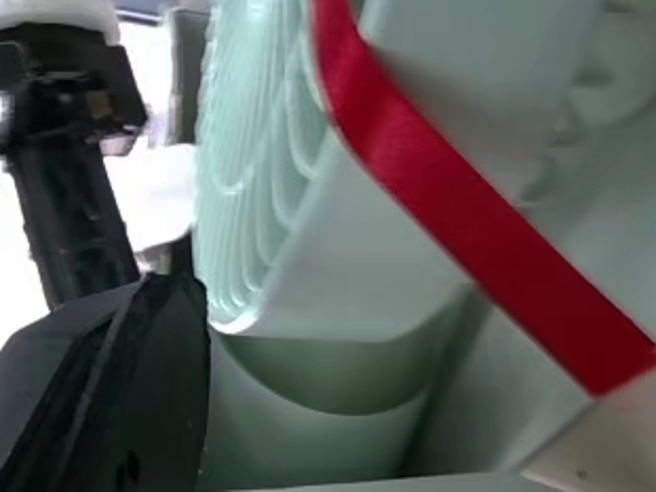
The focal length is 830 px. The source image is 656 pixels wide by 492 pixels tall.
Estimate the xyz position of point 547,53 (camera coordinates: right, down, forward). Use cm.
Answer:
(2.3, -2.0, 8.4)

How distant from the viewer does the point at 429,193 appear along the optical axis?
83 millimetres

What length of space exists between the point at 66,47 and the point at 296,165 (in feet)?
0.542

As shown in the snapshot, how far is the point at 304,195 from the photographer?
100mm

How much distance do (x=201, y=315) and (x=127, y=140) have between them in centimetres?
16.0

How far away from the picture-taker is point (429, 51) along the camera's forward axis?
84 millimetres

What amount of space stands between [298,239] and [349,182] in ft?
0.052

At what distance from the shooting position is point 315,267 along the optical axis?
0.358 feet

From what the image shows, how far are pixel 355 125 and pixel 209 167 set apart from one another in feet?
0.318

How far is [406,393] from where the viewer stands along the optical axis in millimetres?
195

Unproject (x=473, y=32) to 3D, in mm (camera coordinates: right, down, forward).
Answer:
(15, -21, 83)

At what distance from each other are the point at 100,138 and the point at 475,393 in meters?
0.131

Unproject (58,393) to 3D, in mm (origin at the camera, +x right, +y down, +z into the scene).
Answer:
(-21, 12, 68)

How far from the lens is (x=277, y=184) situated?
0.380 ft

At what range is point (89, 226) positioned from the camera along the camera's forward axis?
0.788 feet

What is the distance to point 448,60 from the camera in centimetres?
8.4

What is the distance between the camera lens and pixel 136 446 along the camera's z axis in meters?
0.075

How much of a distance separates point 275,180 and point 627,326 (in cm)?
5.4
